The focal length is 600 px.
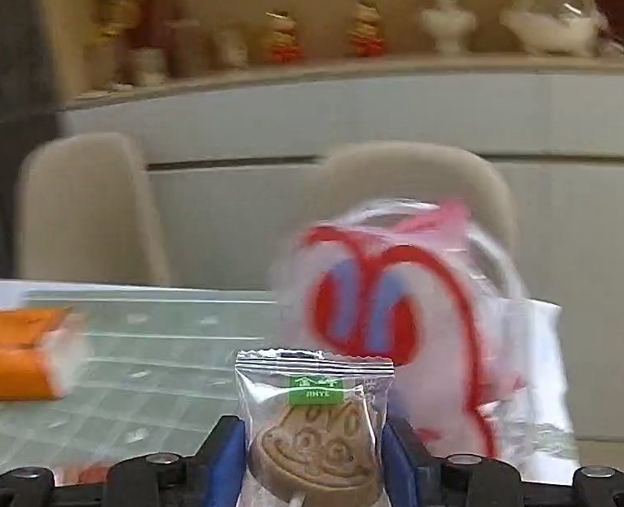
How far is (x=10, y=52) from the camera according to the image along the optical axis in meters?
1.614

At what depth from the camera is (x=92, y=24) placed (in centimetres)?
164.2

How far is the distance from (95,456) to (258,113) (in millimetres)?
1039

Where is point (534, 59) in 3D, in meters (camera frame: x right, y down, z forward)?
(0.480, -0.425, 1.214)

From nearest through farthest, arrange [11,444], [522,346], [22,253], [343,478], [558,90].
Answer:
[343,478]
[522,346]
[11,444]
[558,90]
[22,253]

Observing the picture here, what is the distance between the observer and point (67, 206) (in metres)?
1.463

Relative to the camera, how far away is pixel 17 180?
5.791ft

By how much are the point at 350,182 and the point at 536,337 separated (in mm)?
463

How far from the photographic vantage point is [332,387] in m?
0.145

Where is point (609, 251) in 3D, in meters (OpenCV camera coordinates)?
(0.661, -0.011, 1.244)

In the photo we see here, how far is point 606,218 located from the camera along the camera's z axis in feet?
3.993

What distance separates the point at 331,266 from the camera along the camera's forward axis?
404 mm

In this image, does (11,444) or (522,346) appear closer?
(522,346)

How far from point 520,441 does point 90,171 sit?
1.314 meters

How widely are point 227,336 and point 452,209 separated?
1.186 ft

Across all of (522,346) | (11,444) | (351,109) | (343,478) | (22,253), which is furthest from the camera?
(22,253)

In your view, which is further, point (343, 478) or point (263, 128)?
point (263, 128)

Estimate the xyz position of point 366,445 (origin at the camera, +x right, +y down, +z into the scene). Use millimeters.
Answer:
(12, 43, 133)

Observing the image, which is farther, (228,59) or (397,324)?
(228,59)

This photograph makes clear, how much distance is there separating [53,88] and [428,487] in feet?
5.796

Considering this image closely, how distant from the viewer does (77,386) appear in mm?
621

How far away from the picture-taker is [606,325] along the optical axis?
1317 millimetres

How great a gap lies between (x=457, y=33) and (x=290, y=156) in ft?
1.645
